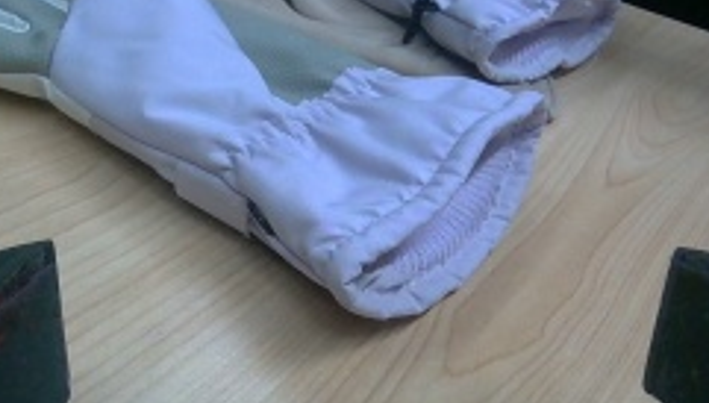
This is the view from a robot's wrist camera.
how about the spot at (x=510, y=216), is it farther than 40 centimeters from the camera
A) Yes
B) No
B
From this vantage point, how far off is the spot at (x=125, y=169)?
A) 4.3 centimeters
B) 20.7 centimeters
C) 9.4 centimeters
B
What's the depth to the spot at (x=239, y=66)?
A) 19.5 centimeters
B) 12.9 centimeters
A
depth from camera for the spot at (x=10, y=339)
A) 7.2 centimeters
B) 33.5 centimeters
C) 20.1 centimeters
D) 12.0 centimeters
A
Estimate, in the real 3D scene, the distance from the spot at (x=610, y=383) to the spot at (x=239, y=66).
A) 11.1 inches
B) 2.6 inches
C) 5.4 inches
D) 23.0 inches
C
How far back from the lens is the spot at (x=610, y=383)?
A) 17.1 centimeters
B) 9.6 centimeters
A
